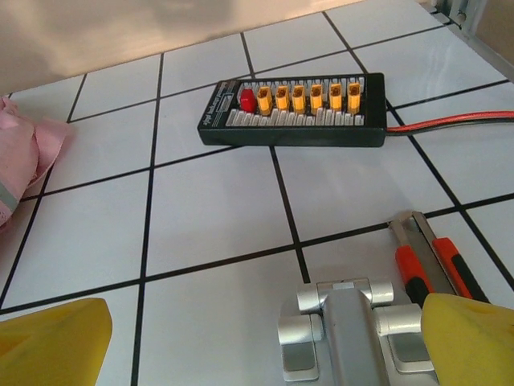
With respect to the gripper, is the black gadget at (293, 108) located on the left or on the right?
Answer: right
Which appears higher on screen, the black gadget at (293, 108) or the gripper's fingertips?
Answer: the black gadget at (293, 108)
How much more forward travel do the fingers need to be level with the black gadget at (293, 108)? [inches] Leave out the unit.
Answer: 7.4
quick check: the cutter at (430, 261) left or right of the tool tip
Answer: right
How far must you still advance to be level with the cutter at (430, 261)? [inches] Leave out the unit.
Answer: 2.4
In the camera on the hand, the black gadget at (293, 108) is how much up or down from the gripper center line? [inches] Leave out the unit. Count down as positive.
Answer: -0.9
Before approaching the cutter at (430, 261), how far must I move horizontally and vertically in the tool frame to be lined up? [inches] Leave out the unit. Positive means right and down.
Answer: (3.4, 1.2)
